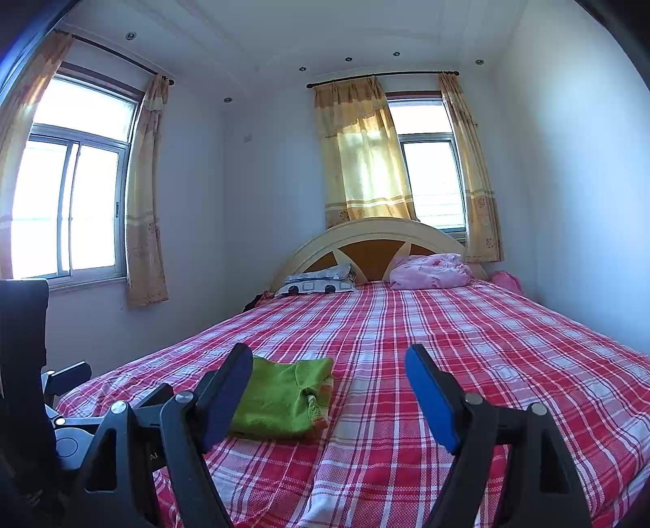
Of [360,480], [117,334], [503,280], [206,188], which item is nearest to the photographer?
[360,480]

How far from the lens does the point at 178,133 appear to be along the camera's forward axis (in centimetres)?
157.5

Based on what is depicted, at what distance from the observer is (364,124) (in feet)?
6.20

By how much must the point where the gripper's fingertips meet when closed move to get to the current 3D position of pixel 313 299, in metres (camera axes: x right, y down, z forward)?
(-0.083, 0.076, 1.435)

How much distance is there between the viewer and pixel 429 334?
71.5cm

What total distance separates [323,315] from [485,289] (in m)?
0.95

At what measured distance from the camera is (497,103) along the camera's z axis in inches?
59.87

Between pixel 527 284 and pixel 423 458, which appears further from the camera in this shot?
pixel 527 284

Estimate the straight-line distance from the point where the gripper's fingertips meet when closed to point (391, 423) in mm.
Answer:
307

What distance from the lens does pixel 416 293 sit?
1.38 m

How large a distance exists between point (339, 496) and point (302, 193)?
2191 mm

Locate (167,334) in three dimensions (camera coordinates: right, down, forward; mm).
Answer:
(-1143, 377, 1507)

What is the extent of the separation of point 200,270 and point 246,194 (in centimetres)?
86.3

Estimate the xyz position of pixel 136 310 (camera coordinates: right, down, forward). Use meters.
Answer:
(-1.260, 0.190, 1.305)

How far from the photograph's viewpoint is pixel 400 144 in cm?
192.6

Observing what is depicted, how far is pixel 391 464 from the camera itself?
0.841ft

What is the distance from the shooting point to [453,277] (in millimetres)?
1432

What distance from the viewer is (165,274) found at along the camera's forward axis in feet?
5.08

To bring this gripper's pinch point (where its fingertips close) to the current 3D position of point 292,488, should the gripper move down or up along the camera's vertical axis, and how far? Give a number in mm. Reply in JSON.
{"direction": "down", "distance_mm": 232}

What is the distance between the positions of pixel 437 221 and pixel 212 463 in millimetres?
2148

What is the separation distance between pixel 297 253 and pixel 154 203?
1249mm

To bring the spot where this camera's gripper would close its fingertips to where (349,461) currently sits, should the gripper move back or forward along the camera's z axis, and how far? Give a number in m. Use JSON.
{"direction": "forward", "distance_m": 0.148}

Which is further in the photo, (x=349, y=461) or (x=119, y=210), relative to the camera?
(x=119, y=210)

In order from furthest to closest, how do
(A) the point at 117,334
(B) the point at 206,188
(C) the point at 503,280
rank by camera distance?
(B) the point at 206,188 → (C) the point at 503,280 → (A) the point at 117,334

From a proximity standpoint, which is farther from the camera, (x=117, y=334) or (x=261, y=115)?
(x=261, y=115)

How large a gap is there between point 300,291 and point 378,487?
62.64 inches

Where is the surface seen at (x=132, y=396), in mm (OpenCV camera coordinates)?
(-470, 277, 423)
